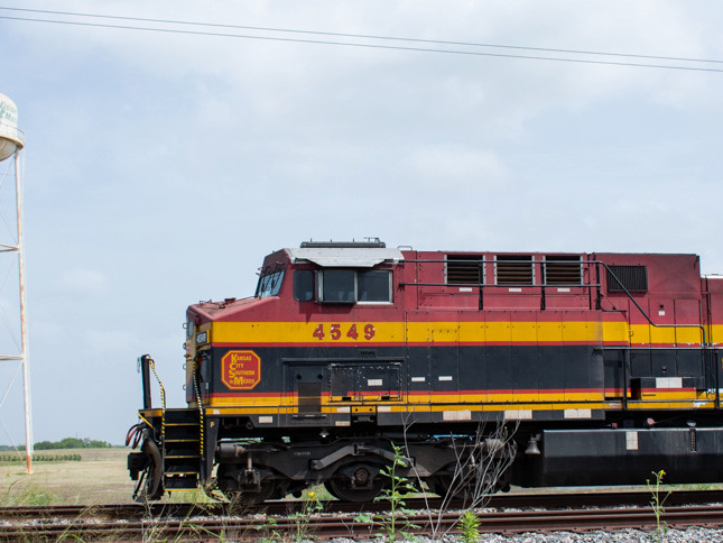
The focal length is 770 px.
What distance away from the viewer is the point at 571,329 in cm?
1238

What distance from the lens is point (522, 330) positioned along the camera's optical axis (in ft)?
40.3

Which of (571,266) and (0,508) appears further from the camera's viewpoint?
(571,266)

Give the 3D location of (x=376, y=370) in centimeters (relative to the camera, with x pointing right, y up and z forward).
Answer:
(24, -156, 1198)

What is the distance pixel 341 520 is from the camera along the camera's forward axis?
977 cm

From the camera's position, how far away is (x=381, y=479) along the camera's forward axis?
39.5 feet

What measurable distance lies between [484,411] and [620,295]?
3.38 meters

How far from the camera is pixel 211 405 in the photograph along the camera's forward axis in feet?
38.1

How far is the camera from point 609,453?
39.4 ft

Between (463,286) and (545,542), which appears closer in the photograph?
(545,542)

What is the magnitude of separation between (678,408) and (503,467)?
11.2 ft

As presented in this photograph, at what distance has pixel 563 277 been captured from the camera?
42.5 ft

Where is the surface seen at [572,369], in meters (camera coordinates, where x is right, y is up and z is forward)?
(3.45, -1.61, 12.26)

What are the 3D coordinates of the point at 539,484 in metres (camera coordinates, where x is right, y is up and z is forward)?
(2.92, -3.49, 12.26)

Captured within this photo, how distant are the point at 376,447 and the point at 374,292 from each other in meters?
2.42

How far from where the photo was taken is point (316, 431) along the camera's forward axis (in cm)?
1194

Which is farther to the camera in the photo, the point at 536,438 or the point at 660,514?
the point at 536,438

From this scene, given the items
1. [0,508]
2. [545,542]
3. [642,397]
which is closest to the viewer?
[545,542]

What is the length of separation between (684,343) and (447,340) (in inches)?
173

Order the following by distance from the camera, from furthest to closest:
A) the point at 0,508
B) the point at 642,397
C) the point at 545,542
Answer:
1. the point at 642,397
2. the point at 0,508
3. the point at 545,542

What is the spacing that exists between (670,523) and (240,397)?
20.8 ft

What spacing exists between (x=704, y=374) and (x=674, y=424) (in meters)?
1.03

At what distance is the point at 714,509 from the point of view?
1022 centimetres
